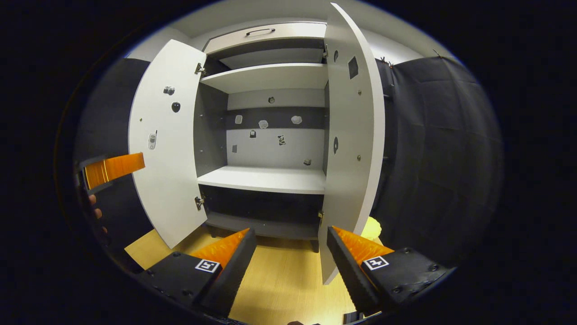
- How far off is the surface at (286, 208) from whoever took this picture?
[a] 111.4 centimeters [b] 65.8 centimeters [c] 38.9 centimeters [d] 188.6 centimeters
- b
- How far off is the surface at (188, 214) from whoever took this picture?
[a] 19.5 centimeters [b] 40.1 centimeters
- b
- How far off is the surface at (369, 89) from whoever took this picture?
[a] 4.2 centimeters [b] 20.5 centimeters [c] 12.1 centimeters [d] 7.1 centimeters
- c
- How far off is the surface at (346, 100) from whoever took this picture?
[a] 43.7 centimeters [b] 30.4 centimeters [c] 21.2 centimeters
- c
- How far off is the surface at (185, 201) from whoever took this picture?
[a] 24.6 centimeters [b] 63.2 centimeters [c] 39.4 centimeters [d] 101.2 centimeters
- c
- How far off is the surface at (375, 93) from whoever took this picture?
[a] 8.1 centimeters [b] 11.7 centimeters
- b
